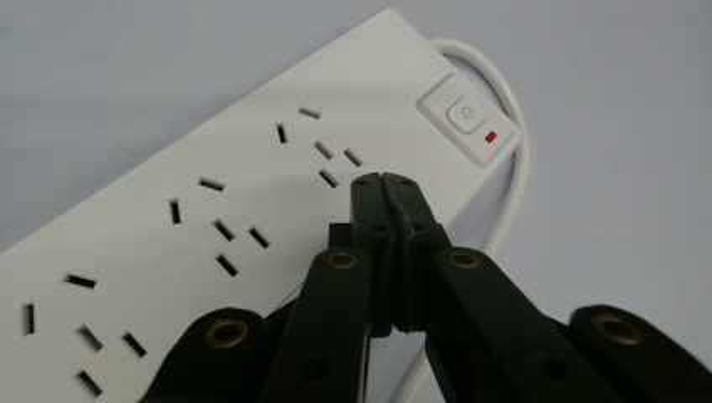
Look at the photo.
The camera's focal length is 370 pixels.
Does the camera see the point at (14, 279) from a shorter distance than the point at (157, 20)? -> yes
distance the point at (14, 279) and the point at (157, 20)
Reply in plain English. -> Estimated: 12.0 centimeters.
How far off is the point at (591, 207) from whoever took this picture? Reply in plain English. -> About 18.8 centimeters.
